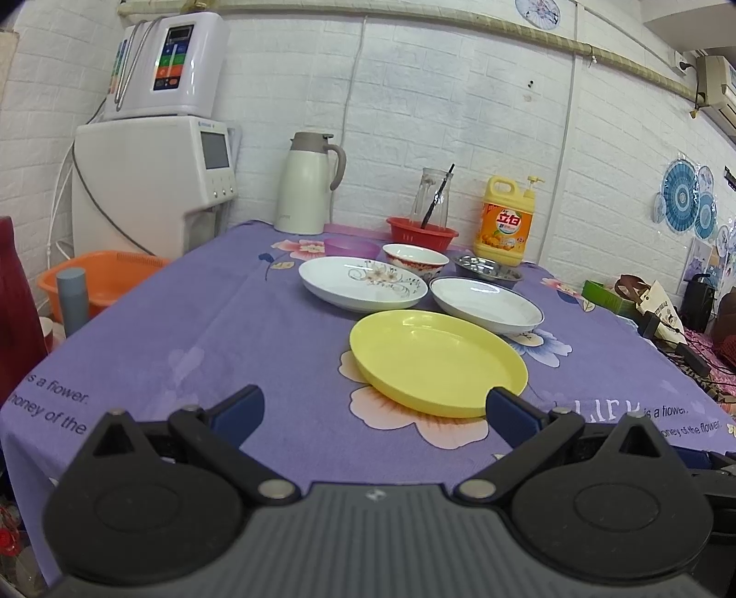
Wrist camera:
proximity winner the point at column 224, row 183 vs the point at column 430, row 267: The point at column 430, row 267
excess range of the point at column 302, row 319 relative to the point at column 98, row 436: 32 centimeters
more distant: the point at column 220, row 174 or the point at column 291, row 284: The point at column 220, row 174
